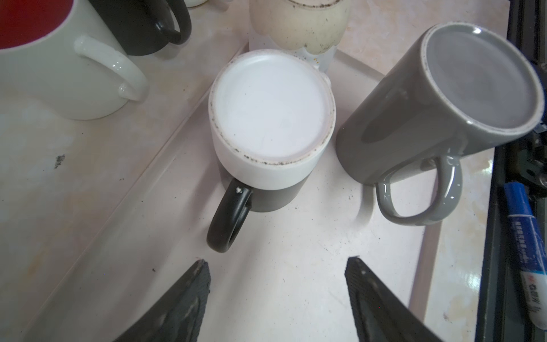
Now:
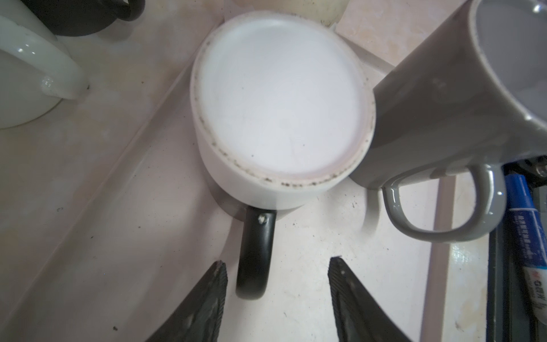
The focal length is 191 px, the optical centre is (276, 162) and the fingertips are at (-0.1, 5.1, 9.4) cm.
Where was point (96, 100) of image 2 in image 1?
[151, 102]
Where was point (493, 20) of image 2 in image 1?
[443, 45]
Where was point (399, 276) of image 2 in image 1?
[388, 263]
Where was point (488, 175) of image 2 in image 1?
[449, 166]
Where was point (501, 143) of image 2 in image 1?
[464, 140]
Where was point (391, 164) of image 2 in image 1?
[380, 160]
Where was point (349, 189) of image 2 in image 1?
[346, 183]
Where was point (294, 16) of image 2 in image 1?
[283, 53]
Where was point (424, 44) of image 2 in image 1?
[398, 64]
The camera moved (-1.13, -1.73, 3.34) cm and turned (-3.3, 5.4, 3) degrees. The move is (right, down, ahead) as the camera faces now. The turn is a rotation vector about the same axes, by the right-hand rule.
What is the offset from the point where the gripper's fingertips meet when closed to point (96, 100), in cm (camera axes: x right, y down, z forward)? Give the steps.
In image 1: (151, 102)
Lens distortion: small
With the camera's turn undone = (151, 102) rotated by (3.3, -5.4, -3) degrees = (117, 93)
Shift in x = 117 - 96 = 21 px
Pixels from centre = 117 - 276 = -159 px
Depth = (focal length * move right - pixels from centre * move ahead) / shift = (191 * (-1.13) - (-159) * 3.34) / 21 = (-215.83 - (-531.06)) / 21 = 315.23 / 21 = 15.0 cm
Right of the camera ≈ -14.2 cm
Down from the camera ≈ -4.6 cm
Offset = (right, down, depth) - fingertips = (-14.2, -4.6, 15.0) - (-0.1, 5.1, 9.4) = (-14.1, -9.7, 5.6) cm
Is that point where the fingertips would close? no
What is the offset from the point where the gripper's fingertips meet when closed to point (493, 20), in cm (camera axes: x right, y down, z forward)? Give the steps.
In image 1: (443, 45)
Lens distortion: small
With the camera's turn undone = (443, 45) rotated by (3.3, -5.4, -3) degrees = (413, 31)
Shift in x = 413 - 493 = -80 px
Pixels from centre = 413 - 276 = 137 px
Depth = (focal length * move right - pixels from centre * move ahead) / shift = (191 * (-1.13) - 137 * 3.34) / (-80) = (-215.83 - 457.58) / (-80) = -673.41 / (-80) = 8.4 cm
Right of the camera ≈ 9.6 cm
Down from the camera ≈ -5.9 cm
Offset = (right, down, depth) - fingertips = (9.6, -5.9, 8.4) - (-0.1, 5.1, 9.4) = (9.7, -11.0, -1.0) cm
Is that point where the fingertips would close? no
